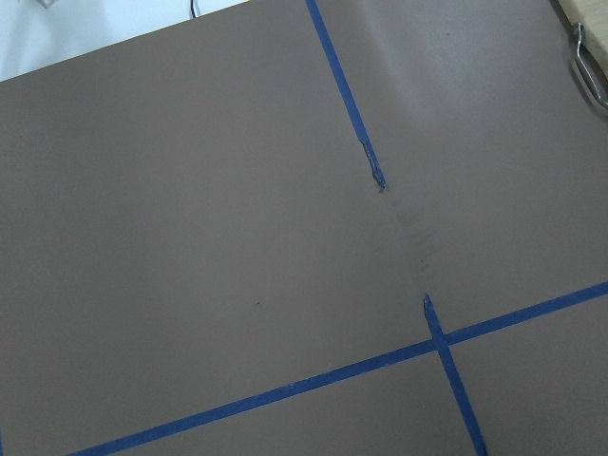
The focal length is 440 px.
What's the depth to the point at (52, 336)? 41.8 centimetres.
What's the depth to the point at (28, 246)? 44.1 centimetres.
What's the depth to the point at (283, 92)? 45.8 centimetres.
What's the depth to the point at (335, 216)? 42.2 centimetres.
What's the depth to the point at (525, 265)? 39.6 centimetres.
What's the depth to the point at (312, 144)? 44.1 centimetres.
